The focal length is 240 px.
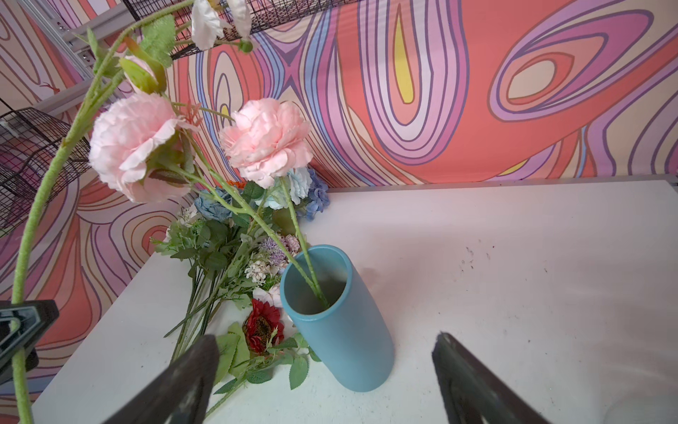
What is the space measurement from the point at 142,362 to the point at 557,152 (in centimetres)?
88.2

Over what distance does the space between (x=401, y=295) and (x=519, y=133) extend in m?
0.363

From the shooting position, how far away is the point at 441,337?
9.4cm

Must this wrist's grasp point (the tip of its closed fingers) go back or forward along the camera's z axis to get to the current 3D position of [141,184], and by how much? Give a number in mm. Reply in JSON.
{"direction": "forward", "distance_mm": 61}

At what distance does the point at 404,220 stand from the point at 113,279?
786 mm

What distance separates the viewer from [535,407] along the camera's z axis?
27.1 centimetres

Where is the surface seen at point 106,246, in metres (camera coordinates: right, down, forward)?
(-0.592, 0.088, 0.644)

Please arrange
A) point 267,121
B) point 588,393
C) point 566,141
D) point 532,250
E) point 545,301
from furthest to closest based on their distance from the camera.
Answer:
1. point 566,141
2. point 532,250
3. point 545,301
4. point 588,393
5. point 267,121

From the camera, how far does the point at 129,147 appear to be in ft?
0.488

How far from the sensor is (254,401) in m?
0.360

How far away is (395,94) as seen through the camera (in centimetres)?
46.7

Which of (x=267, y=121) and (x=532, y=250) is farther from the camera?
(x=532, y=250)

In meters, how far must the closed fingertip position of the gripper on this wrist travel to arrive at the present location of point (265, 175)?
0.118

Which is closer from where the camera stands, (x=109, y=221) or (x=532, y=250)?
(x=532, y=250)

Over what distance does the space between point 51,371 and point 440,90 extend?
1.018 m

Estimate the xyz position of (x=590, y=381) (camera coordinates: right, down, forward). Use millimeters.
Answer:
(305, 182, 272)

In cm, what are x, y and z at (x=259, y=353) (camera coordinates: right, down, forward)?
(-9.7, 19.7, 35.2)

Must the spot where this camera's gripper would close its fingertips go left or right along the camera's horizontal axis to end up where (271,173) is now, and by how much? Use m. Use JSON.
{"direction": "left", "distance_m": 0.038}

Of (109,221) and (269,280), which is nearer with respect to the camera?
(269,280)

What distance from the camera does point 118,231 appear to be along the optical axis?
0.669 m

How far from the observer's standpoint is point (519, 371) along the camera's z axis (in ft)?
0.967

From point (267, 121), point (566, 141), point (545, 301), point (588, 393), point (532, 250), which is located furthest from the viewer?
point (566, 141)

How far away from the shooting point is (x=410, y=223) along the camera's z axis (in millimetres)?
492

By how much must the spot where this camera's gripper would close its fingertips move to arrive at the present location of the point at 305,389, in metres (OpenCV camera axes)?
(-0.027, 0.196, 0.256)

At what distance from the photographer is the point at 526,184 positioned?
47.4 centimetres

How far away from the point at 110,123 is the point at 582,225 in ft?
1.988

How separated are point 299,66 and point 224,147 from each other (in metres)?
0.386
